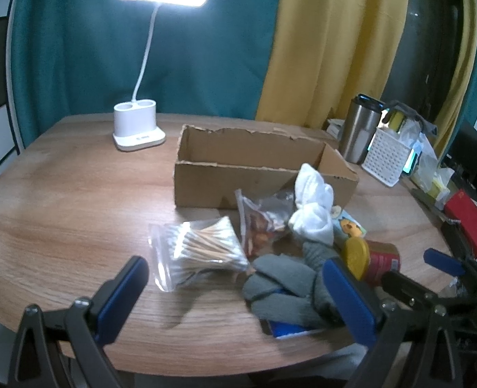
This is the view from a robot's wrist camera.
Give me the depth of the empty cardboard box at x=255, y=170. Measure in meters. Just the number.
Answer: 0.236
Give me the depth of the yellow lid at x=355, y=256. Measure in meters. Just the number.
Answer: 0.191
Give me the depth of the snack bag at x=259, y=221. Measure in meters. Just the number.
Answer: 0.224
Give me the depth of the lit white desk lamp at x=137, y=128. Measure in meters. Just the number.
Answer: 0.375
